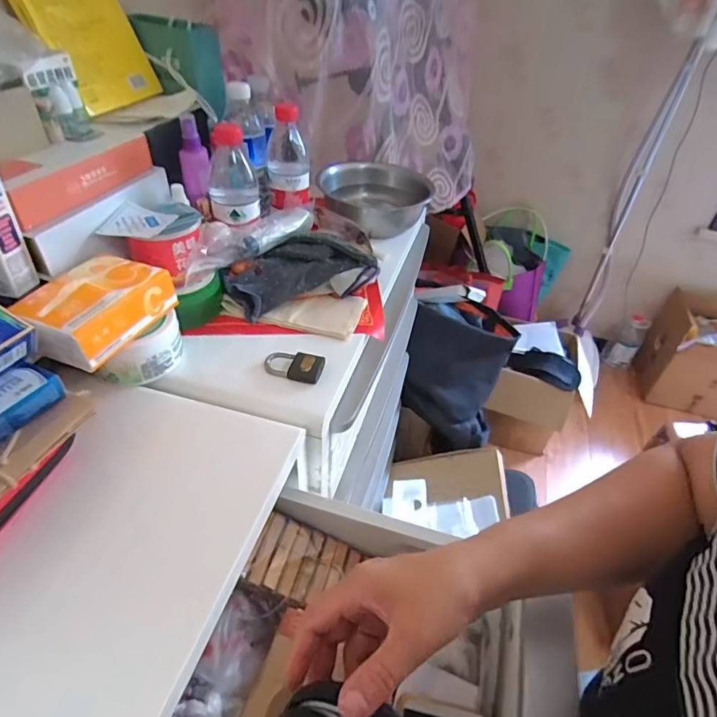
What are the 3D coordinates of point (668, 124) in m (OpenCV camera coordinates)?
(0.903, -0.684, 1.244)

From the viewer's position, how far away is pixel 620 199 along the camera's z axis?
4.770 ft

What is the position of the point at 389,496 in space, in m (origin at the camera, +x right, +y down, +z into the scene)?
(0.086, 0.353, 1.213)

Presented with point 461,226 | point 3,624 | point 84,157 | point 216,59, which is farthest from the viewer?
point 461,226

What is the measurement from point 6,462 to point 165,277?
0.213 m

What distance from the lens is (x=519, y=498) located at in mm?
1181

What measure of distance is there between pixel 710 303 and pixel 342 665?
1.965 m

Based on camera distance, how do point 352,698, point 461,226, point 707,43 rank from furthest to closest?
point 461,226 > point 707,43 > point 352,698

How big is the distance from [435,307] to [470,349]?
0.650 ft

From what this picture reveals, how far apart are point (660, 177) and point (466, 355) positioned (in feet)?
3.076

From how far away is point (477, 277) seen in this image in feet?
4.953

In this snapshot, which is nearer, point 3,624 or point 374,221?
point 3,624

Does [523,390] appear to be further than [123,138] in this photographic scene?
Yes

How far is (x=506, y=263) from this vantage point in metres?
1.573

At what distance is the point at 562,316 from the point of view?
1.913 m

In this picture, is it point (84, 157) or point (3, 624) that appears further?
point (84, 157)

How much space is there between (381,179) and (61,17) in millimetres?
512

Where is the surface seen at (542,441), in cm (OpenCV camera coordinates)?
(66.5, 29.2, 162.5)

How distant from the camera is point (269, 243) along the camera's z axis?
619mm

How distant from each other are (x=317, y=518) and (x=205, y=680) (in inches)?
6.28

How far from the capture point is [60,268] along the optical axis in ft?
1.564

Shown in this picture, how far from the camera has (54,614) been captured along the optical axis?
0.398 meters

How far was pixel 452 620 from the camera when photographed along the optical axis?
0.281 m
